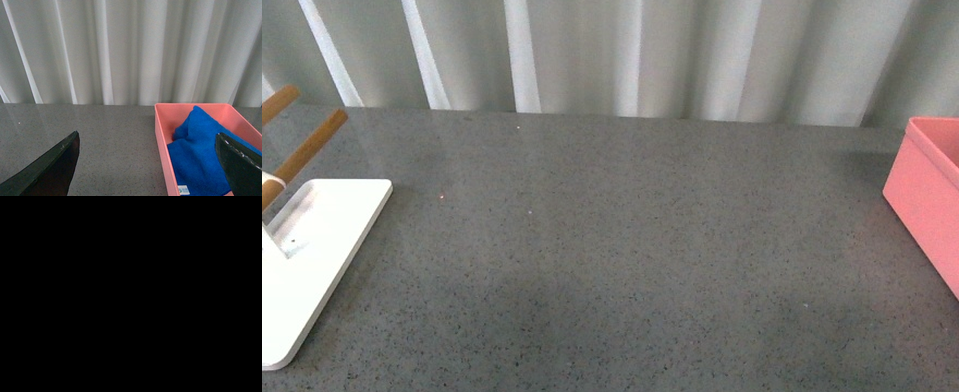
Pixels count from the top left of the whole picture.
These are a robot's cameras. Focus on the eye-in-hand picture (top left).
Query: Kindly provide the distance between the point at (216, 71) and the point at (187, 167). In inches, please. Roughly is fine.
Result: Best guess: 17 inches.
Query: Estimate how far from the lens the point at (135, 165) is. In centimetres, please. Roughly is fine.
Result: It's 44 centimetres away.
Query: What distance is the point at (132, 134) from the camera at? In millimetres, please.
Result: 545 millimetres.
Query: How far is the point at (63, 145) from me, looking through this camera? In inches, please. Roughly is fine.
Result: The depth is 3 inches.
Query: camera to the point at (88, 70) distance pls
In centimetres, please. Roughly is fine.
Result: Around 67 centimetres.
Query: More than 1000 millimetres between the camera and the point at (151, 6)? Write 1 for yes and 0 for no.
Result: 0
